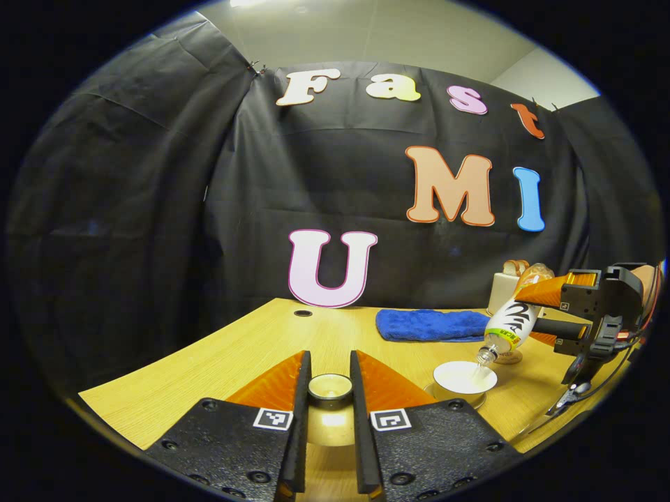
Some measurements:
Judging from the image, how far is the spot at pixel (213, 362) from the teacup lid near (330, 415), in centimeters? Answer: About 30 cm
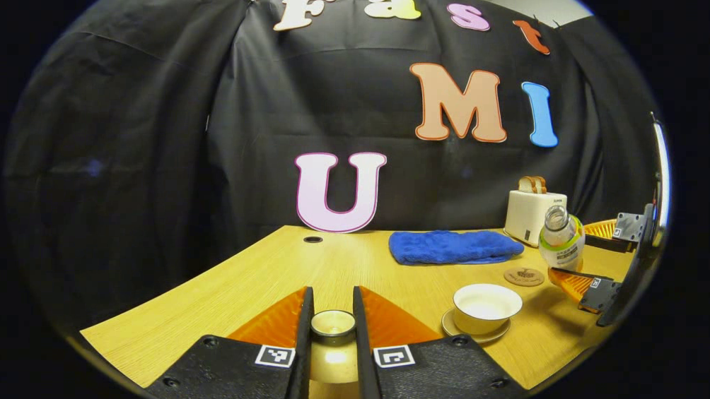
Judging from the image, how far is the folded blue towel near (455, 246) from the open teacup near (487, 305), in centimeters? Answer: About 29 cm
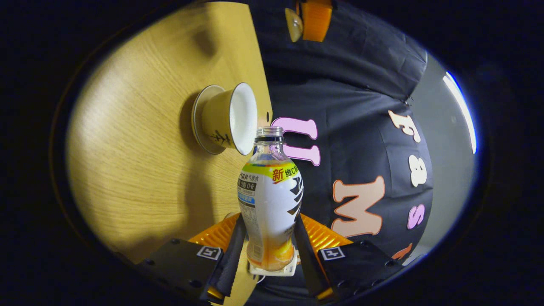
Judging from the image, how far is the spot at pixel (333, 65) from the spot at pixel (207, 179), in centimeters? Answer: About 102 cm
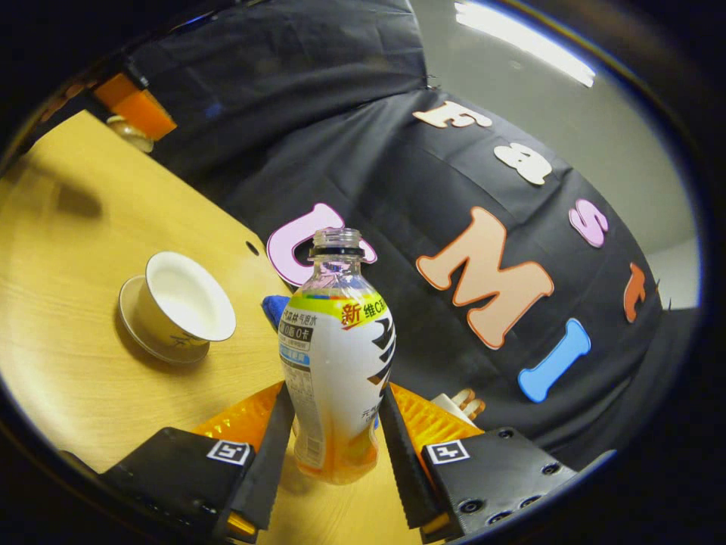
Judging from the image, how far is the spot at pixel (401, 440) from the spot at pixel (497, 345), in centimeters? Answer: About 55 cm
